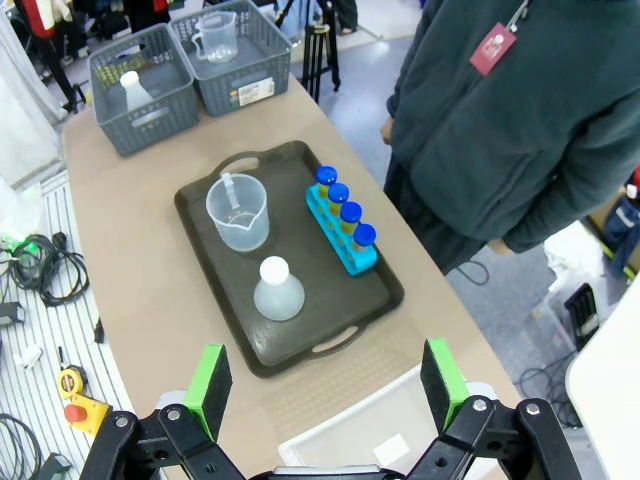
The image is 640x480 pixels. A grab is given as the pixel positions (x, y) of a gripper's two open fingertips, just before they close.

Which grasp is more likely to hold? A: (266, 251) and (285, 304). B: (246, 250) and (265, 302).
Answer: A

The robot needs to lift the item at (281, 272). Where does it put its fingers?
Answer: [[255, 281], [296, 272]]

